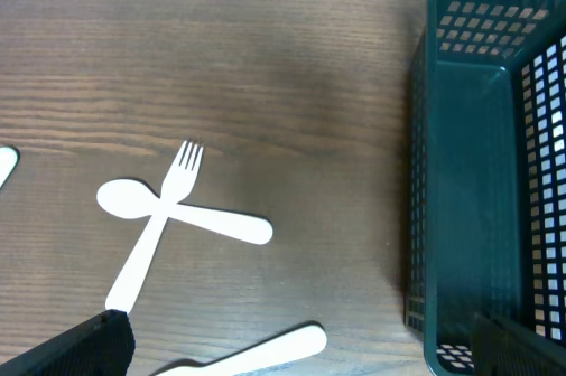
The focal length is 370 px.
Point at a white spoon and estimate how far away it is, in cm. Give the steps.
Pixel: (128, 200)
Edges: (98, 191), (272, 235)
Apparent span = sqrt((272 - 98)^2 + (235 - 191)^2) = 179 px
Physical span: about 16.1 cm
Distance = focal length * physical span / apparent span = 370 * 16.1 / 179 = 33.3 cm
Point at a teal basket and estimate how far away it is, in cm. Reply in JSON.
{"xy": [513, 256], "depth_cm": 32.3}
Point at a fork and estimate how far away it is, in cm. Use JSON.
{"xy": [179, 178], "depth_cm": 33.0}
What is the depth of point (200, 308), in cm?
30.7
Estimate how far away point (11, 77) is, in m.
0.348
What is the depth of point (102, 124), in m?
0.340
